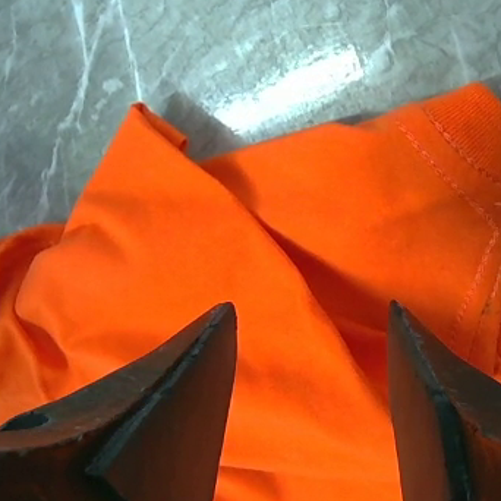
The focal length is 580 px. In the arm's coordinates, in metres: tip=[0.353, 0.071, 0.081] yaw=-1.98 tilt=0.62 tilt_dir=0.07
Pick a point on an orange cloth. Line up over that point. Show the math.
Orange cloth: pixel (312, 227)
Where the gripper would land: (360, 258)
Offset right in the image ~ -0.016 m
Offset up in the image ~ 0.009 m
Image right, in the arm's axes = (cos(yaw), sin(yaw)) = (cos(-1.98), sin(-1.98)) = (-0.398, -0.917)
Image up, in the arm's axes = (-sin(yaw), cos(yaw)) = (0.917, -0.398)
Move = offset right * image right + offset up * image up = -0.016 * (-0.398, -0.917) + 0.009 * (0.917, -0.398) = (0.015, 0.011) m
Target = tip + move = (0.353, 0.071) + (0.015, 0.011) = (0.368, 0.082) m
Length of the move = sqrt(0.015**2 + 0.011**2) = 0.019 m
Lined up to begin with (within 0.02 m)? 0.019 < 0.02, so yes
